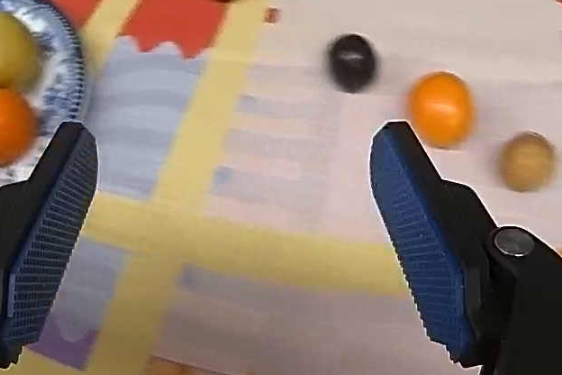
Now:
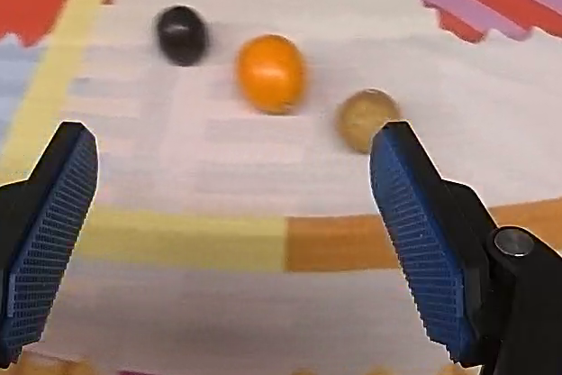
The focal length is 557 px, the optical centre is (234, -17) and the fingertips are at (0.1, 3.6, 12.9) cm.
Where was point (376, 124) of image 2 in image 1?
[538, 166]
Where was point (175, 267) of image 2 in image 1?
[345, 289]
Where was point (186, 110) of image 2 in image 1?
[354, 137]
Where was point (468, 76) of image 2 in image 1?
out of view
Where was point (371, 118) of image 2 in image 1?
[537, 159]
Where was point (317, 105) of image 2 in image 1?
[477, 141]
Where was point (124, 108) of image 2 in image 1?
[293, 130]
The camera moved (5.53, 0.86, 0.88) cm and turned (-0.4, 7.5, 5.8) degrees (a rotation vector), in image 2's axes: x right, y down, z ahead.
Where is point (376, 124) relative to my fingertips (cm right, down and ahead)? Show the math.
Same point in image 1: (538, 166)
Lens distortion: too large to triangulate
Estimated depth ≈ 22.2 cm
Right of the camera ≈ 5.9 cm
Down from the camera ≈ 5.9 cm
From the fingertips = (right, down, depth) − fingertips = (5.9, 5.9, 22.2) − (0.1, 3.6, 12.9) = (5.8, 2.3, 9.3) cm
Between the fingers? no
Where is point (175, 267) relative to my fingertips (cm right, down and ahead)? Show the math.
Same point in image 1: (345, 289)
Lens distortion: too large to triangulate
Estimated depth ≈ 20.1 cm
Right of the camera ≈ -2.4 cm
Down from the camera ≈ 11.3 cm
From the fingertips = (right, down, depth) − fingertips = (-2.4, 11.3, 20.1) − (0.1, 3.6, 12.9) = (-2.5, 7.7, 7.2) cm
Between the fingers? no
